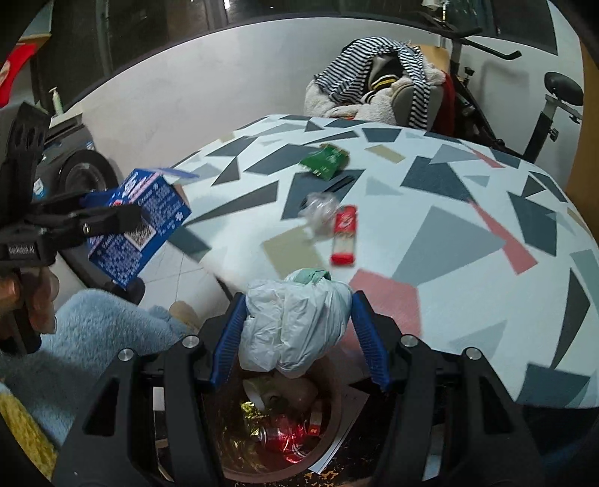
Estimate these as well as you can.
> What's the difference between how far the surface at (182, 320) is and how far the surface at (312, 334) is from the camera?
51.9 cm
> From the camera, how far is the surface at (391, 100)?
61.9 cm
> What's the camera depth reading for the green wrapper?
33.5 cm
> which of the white plastic wad at pixel (295, 326) and the surface at (382, 407) does the camera see from farther away
The surface at (382, 407)
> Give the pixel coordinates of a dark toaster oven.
Not in this picture
